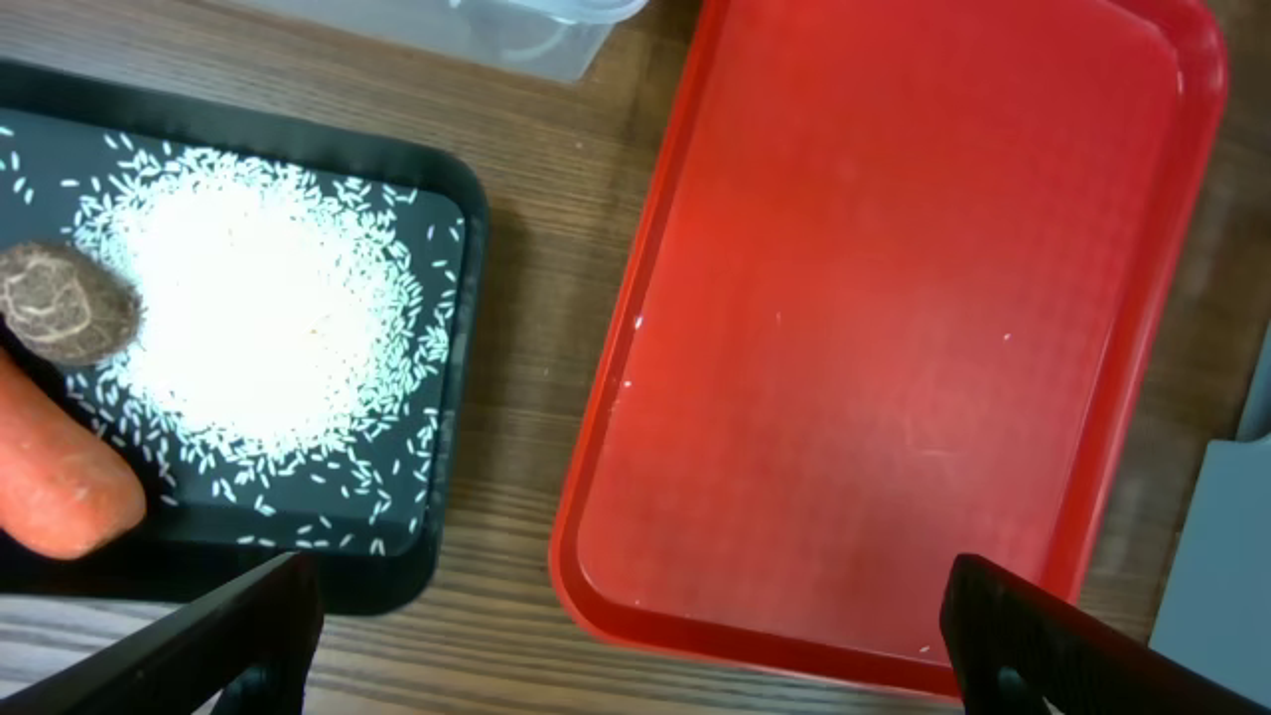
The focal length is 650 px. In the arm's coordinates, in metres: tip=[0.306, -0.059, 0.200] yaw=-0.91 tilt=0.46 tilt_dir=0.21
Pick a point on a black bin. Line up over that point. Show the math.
Black bin: pixel (427, 537)
Where the gripper would land: (538, 410)
Error right in the picture ≈ -0.049 m
Error up in the picture ≈ -0.053 m
Picture right, in the arm's axes = (cos(yaw), sin(yaw)) = (cos(-0.91), sin(-0.91)) = (0.614, -0.790)
Picture up, in the arm's axes = (-sin(yaw), cos(yaw)) = (0.790, 0.614)
Move = error right * picture right + error up * picture up = -0.049 * (0.614, -0.790) + (-0.053) * (0.790, 0.614) = (-0.072, 0.006) m
Goal = tip + move = (0.306, -0.059) + (-0.072, 0.006) = (0.234, -0.053) m
Length of the move = sqrt((-0.072)^2 + 0.006^2) = 0.072 m
Lined up already (within 0.02 m)? 0.072 >= 0.02, so no
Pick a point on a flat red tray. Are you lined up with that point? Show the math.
Flat red tray: pixel (894, 298)
Where the gripper would land: (538, 410)
Error right in the picture ≈ 0.185 m
Error up in the picture ≈ 0.057 m
Picture right, in the arm's axes = (cos(yaw), sin(yaw)) = (cos(-0.91), sin(-0.91)) = (0.614, -0.790)
Picture up, in the arm's axes = (-sin(yaw), cos(yaw)) = (0.790, 0.614)
Move = error right * picture right + error up * picture up = 0.185 * (0.614, -0.790) + 0.057 * (0.790, 0.614) = (0.159, -0.111) m
Goal = tip + move = (0.306, -0.059) + (0.159, -0.111) = (0.465, -0.170) m
Length of the move = sqrt(0.159^2 + (-0.111)^2) = 0.194 m
Lined up (within 0.02 m)? 0.194 >= 0.02, so no
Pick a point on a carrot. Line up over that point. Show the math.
Carrot: pixel (60, 467)
Where the gripper would land: (538, 410)
Error right in the picture ≈ -0.176 m
Error up in the picture ≈ -0.014 m
Picture right, in the arm's axes = (cos(yaw), sin(yaw)) = (cos(-0.91), sin(-0.91)) = (0.614, -0.790)
Picture up, in the arm's axes = (-sin(yaw), cos(yaw)) = (0.790, 0.614)
Move = error right * picture right + error up * picture up = -0.176 * (0.614, -0.790) + (-0.014) * (0.790, 0.614) = (-0.119, 0.130) m
Goal = tip + move = (0.306, -0.059) + (-0.119, 0.130) = (0.187, 0.071) m
Length of the move = sqrt((-0.119)^2 + 0.130^2) = 0.176 m
Lined up already (within 0.02 m)? 0.176 >= 0.02, so no
